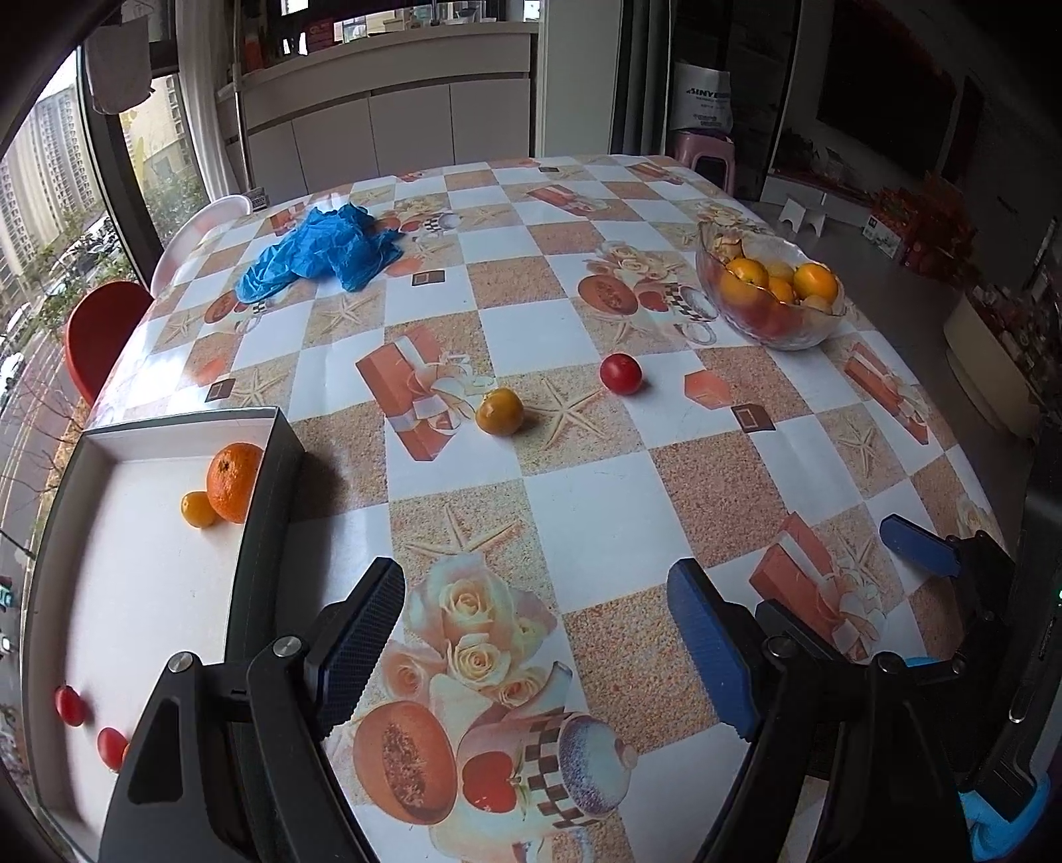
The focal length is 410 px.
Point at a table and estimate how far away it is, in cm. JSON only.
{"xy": [598, 505], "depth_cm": 18.5}
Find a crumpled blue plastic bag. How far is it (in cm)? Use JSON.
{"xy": [319, 253], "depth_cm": 26.5}
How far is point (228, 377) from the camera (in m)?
0.23
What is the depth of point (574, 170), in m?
0.45
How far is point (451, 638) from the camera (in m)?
0.15
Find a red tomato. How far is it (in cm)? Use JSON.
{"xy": [621, 374], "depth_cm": 21.1}
